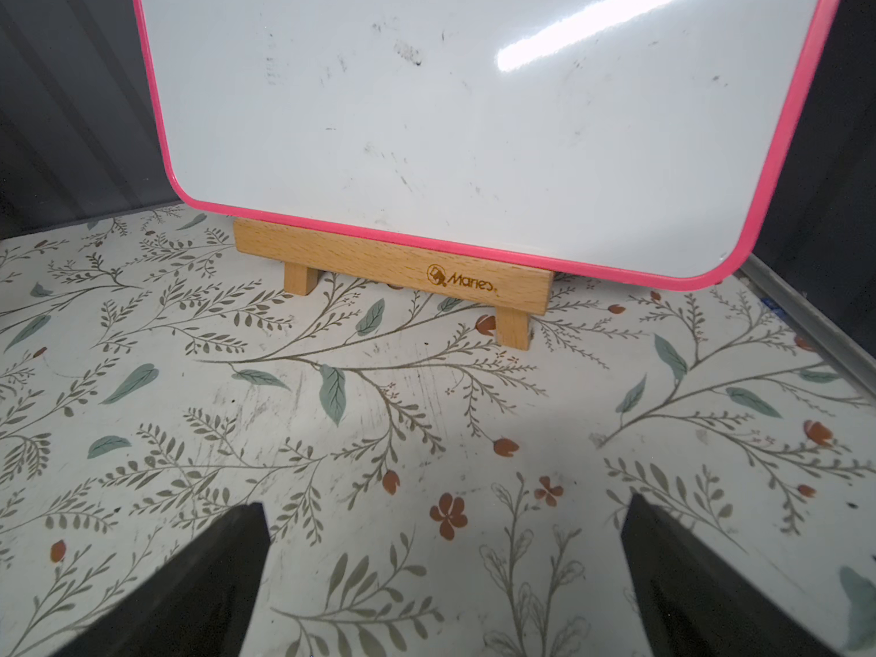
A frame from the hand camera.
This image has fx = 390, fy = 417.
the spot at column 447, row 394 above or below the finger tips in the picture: above
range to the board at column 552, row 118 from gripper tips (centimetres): 16.5
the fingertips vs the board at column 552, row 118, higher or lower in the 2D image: lower
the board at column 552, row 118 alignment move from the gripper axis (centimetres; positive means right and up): 4.7, 8.0
